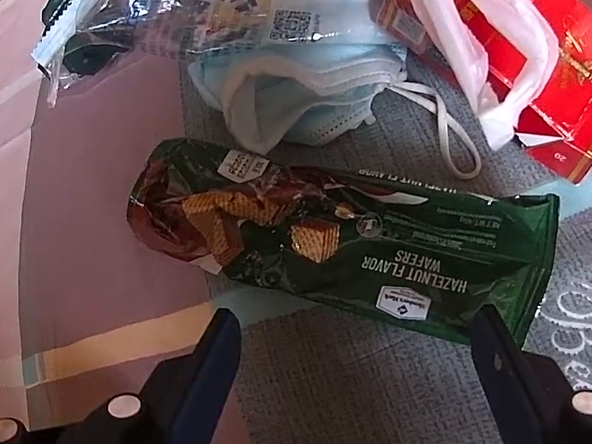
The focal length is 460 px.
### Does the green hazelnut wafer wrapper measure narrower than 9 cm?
yep

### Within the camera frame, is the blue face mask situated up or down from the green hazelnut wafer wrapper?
up

